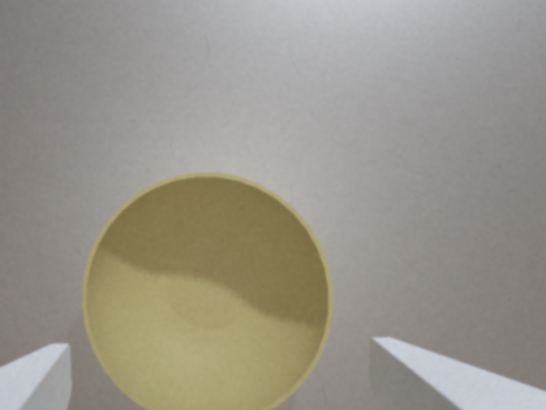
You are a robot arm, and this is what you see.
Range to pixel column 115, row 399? 49 centimetres, roughly.
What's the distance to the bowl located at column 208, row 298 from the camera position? 49 centimetres, roughly.
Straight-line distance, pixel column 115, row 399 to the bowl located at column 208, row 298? Around 10 centimetres, point to point.
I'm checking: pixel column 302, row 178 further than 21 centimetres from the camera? Yes
